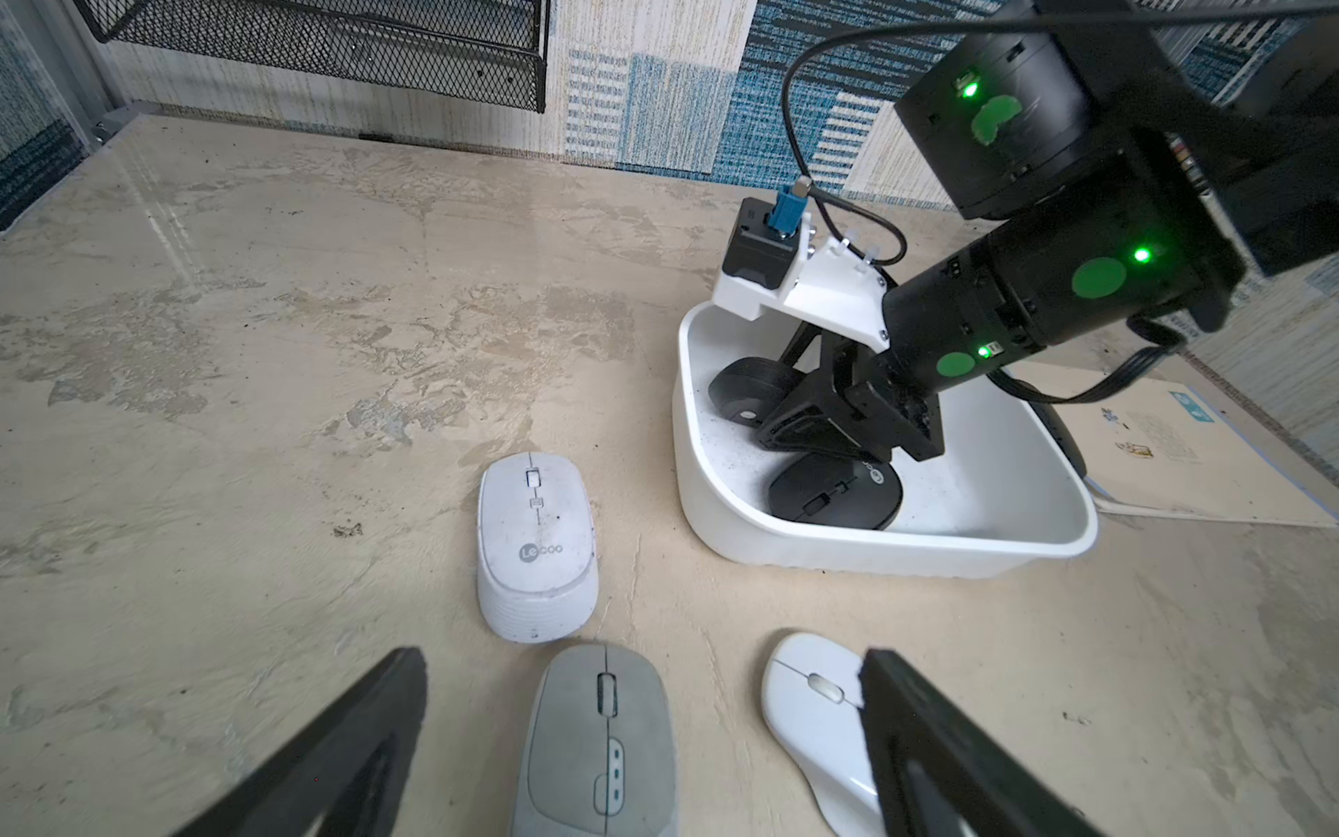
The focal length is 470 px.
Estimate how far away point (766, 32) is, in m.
0.516
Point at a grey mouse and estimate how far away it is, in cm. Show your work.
Pixel: (602, 745)
Endpoints: (526, 738), (674, 738)
Apparent size = 674 - 526 = 148 px
True size ≈ 5.7 cm
Distance from the camera = focal length × true size / apparent size = 470 × 5.7 / 148 = 18.1 cm
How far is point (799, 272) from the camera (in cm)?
21.1
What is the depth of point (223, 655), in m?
0.194
